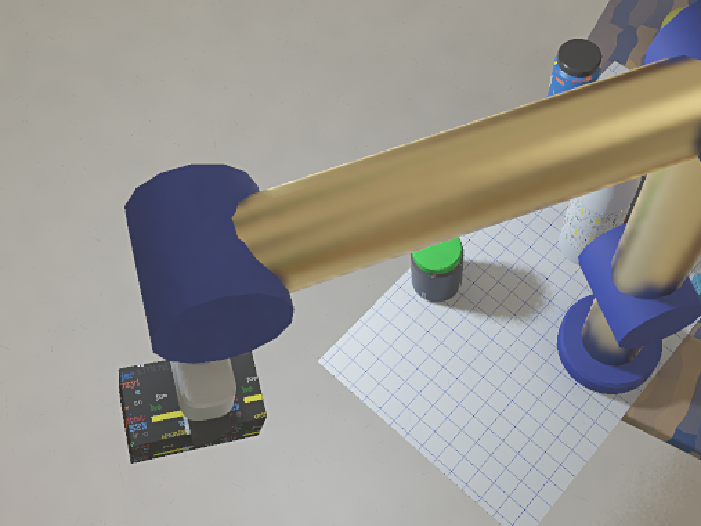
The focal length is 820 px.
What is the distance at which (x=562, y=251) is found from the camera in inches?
45.84

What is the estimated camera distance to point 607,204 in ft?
3.28

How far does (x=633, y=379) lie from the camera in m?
1.04

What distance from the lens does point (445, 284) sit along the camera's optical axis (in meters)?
1.09

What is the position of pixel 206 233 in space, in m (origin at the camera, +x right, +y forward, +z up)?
(-0.099, 0.578, 0.021)

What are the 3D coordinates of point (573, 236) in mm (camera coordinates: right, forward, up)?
(303, 1104, 37)

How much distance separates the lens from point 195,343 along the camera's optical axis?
60.4 cm

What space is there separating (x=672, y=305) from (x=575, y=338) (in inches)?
8.99

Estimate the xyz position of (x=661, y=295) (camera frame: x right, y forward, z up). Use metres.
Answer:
(0.330, 0.855, -0.035)

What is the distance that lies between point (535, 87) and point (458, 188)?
69.12 inches

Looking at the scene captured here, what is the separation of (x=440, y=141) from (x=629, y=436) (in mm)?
1388

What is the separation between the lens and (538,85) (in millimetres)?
2228

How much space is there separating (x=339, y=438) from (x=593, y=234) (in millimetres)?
941

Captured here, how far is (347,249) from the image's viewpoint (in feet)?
1.93

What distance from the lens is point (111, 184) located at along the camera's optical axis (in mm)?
2191

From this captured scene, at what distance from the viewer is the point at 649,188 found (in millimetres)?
729

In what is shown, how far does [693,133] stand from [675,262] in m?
0.24
